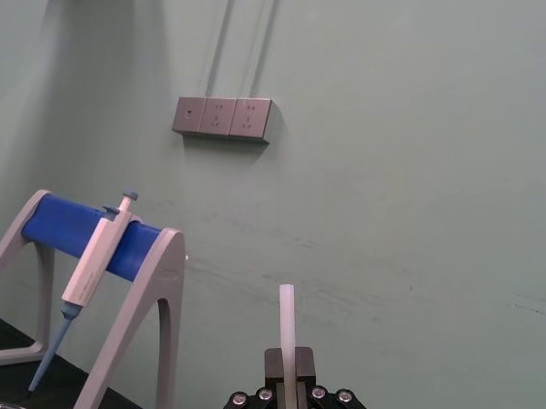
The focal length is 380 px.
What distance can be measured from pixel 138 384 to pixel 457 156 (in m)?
0.845

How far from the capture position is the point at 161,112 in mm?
1011

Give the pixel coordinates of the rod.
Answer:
(288, 322)

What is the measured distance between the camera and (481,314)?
599 mm

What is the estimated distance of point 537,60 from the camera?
630mm

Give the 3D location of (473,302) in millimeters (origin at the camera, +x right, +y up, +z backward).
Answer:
(321, -158, -607)

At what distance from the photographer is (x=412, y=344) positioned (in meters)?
0.635

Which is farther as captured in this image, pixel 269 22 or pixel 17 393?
pixel 269 22

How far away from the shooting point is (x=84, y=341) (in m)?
1.009

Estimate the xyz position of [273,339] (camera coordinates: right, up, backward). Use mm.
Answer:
(0, -270, -749)

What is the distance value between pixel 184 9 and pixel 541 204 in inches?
37.29

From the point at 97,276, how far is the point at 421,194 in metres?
0.532

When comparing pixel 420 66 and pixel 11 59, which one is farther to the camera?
pixel 11 59

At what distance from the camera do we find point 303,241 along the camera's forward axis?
76.1 centimetres

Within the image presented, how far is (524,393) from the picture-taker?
0.556m

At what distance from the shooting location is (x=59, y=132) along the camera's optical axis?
1214 mm

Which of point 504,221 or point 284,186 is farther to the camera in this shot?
point 284,186

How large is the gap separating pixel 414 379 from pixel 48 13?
1611 mm
